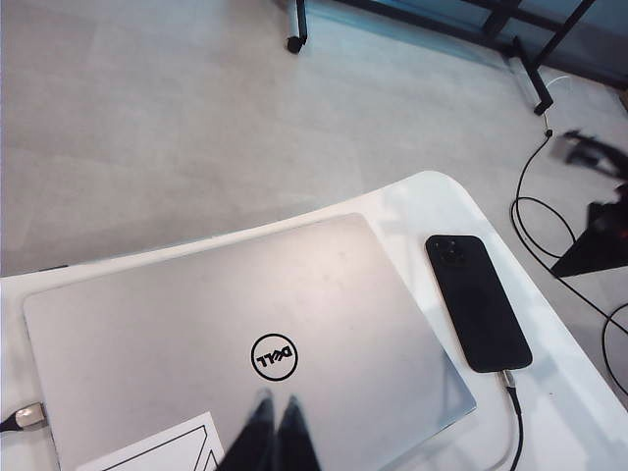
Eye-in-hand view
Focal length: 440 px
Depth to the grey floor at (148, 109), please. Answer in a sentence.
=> The depth of the grey floor at (148, 109) is 1.43 meters.
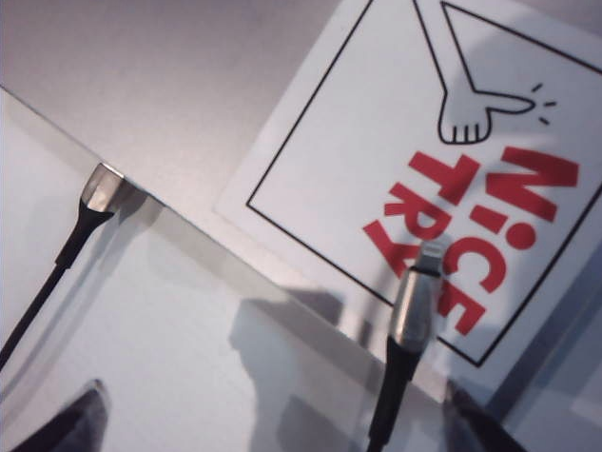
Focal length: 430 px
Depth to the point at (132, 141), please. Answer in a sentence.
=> The depth of the point at (132, 141) is 0.14 meters.
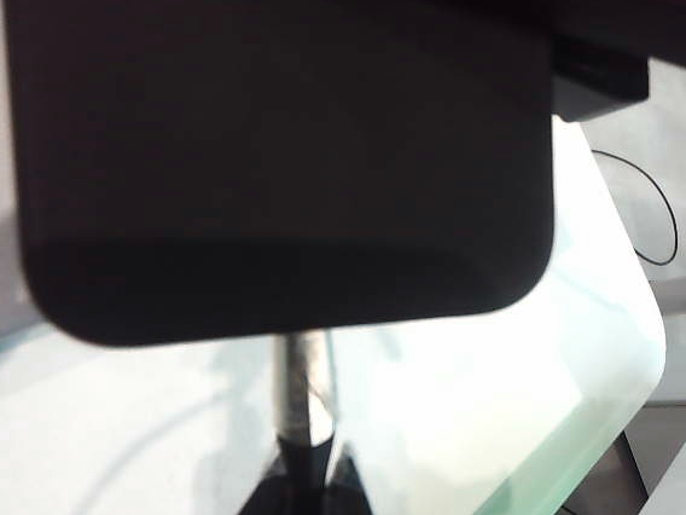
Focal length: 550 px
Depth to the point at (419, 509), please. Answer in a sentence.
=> The depth of the point at (419, 509) is 0.25 meters.
